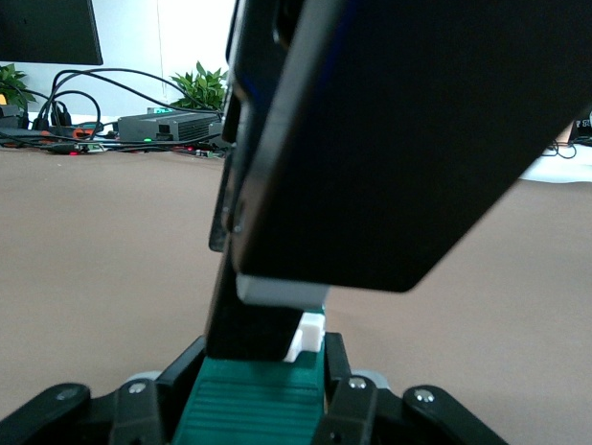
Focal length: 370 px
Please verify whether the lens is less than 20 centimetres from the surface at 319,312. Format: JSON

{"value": true}

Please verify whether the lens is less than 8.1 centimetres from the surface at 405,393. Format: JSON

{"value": false}

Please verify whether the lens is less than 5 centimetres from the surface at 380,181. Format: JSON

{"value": false}

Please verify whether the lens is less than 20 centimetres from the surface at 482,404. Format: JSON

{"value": true}

